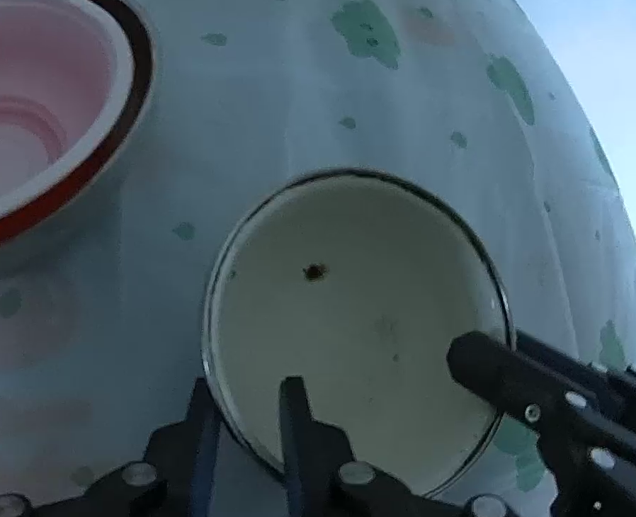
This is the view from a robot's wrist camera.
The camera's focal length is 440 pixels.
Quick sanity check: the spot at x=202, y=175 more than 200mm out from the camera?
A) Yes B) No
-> B
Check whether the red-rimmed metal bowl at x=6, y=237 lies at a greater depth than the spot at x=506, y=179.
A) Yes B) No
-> B
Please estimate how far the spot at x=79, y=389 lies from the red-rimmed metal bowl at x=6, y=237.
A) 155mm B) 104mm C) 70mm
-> C
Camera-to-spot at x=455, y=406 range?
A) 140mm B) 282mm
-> A
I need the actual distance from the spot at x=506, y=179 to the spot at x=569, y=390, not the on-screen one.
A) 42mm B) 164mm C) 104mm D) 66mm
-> B
